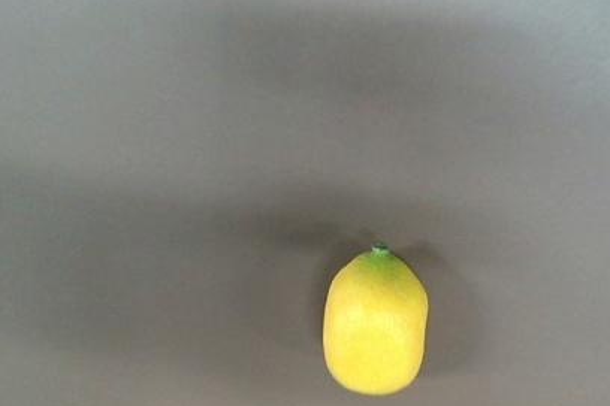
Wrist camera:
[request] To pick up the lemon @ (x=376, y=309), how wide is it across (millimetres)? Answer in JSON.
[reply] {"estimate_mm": 54}
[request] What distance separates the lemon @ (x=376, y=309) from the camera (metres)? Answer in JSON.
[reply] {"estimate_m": 0.293}
